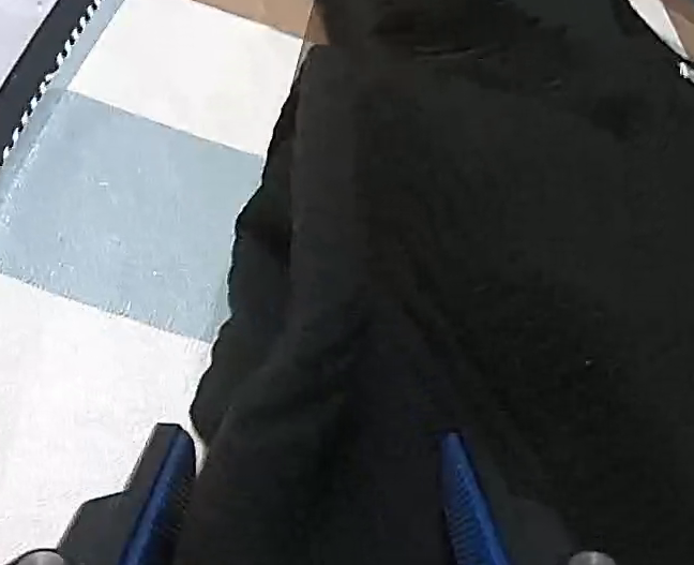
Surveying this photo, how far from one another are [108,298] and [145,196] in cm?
3.8

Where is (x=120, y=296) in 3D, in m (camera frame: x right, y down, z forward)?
(-0.061, 0.004, 0.173)

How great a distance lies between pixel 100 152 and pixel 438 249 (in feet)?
0.36

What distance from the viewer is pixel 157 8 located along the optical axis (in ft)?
0.79

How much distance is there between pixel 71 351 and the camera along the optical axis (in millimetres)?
159

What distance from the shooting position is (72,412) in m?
0.15

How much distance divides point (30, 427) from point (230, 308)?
0.06 m

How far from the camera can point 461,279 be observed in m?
0.17

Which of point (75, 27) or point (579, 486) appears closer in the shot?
point (579, 486)

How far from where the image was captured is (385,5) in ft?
0.82

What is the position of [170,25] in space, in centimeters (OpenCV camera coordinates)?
(-6.8, -10.0, 23.9)

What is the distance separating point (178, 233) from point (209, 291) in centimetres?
2.1

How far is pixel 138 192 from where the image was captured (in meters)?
0.19

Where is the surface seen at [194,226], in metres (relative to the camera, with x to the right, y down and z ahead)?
(-0.046, -0.017, 0.195)

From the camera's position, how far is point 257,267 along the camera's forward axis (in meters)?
0.18

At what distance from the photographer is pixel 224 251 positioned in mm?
195

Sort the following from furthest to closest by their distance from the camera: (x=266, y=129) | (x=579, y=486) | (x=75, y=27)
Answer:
1. (x=75, y=27)
2. (x=266, y=129)
3. (x=579, y=486)

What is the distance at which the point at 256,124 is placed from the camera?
22.8 cm

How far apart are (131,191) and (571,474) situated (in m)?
0.15

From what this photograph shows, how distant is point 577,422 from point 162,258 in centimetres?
12.2

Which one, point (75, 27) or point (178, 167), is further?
point (75, 27)

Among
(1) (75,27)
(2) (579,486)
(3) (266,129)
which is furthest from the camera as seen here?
(1) (75,27)

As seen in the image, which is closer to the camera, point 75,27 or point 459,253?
point 459,253
